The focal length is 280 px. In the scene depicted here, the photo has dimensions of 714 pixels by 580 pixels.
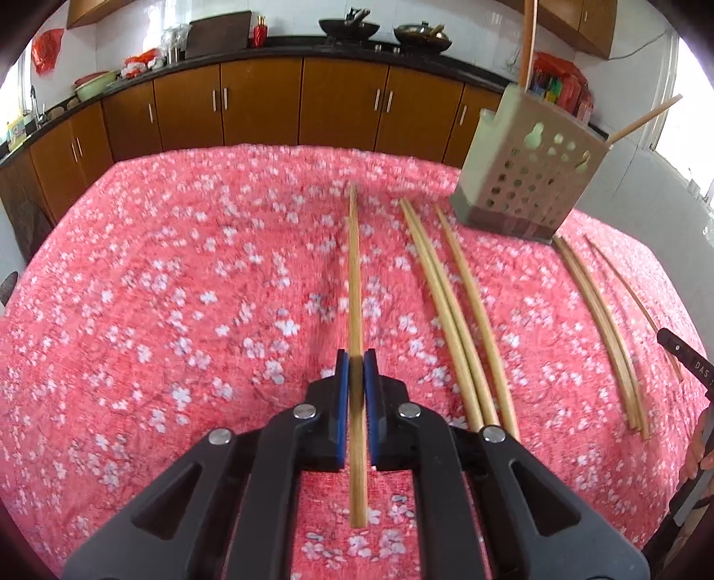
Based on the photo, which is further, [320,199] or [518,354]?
[320,199]

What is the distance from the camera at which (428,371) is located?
0.143 meters

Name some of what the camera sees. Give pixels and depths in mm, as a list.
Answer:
- beige perforated utensil holder [531,179]: 195 mm
- bamboo chopstick [354,277]: 162 mm
- red floral tablecloth [156,312]: 138 mm

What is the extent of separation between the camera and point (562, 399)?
0.447ft

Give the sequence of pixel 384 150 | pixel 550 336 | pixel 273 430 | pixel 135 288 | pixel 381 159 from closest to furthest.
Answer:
pixel 273 430, pixel 135 288, pixel 550 336, pixel 381 159, pixel 384 150

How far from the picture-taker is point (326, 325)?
0.504ft

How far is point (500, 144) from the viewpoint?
0.574 ft

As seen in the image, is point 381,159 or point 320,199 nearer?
point 320,199

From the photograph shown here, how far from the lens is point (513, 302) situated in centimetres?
18.6

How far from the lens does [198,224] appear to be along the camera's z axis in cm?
19.5

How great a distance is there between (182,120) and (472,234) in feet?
4.667

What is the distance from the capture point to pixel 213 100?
2.976 ft

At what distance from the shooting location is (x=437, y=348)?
0.154 meters

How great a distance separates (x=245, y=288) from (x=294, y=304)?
0.034m

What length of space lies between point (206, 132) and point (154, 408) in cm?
139.5

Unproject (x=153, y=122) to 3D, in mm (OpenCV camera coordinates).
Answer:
(-1022, -852, 897)

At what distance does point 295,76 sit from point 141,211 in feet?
3.630

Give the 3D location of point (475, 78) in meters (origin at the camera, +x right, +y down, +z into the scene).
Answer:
(0.585, -1.044, 0.945)
